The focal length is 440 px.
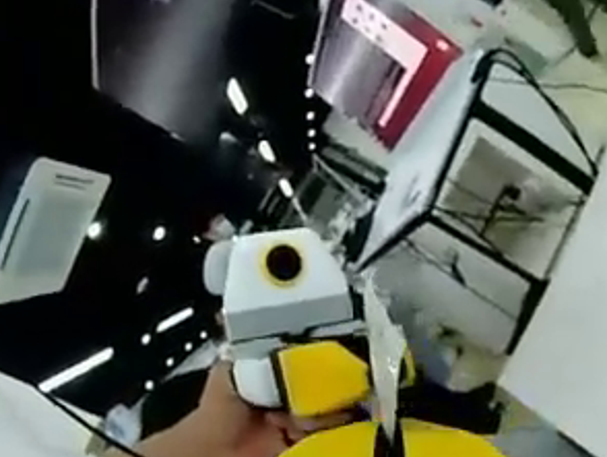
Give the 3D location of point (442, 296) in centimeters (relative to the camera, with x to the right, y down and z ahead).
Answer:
(56.7, 28.3, 171.7)

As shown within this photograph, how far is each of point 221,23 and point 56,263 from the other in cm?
262.2

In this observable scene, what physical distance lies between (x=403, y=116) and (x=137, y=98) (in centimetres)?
55.5

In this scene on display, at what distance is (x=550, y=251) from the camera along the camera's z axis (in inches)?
70.51

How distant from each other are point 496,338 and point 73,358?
4.02 m

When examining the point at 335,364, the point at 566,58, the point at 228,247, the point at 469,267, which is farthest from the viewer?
the point at 566,58

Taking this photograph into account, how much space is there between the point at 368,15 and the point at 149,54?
42.5 cm

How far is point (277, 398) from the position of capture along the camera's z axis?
184mm

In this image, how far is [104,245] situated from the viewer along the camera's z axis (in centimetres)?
369.3

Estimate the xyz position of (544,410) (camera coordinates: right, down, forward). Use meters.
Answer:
(0.200, 0.160, 0.311)

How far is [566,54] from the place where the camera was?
301.7 centimetres

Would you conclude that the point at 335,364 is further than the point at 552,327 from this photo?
No

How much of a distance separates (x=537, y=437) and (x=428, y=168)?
320 millimetres

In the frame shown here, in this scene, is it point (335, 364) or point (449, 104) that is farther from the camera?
point (449, 104)

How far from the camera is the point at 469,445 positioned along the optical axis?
8.9 centimetres

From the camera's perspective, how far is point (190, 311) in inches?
202.90

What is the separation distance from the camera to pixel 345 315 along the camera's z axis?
0.866 feet

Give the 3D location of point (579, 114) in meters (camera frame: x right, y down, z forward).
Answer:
(1.697, -0.735, 2.281)

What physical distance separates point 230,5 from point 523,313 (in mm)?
1614

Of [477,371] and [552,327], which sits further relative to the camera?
[477,371]

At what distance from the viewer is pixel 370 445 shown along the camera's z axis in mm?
94

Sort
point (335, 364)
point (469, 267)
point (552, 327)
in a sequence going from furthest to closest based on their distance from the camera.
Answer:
point (469, 267), point (552, 327), point (335, 364)

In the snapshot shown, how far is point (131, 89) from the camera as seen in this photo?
0.84 metres
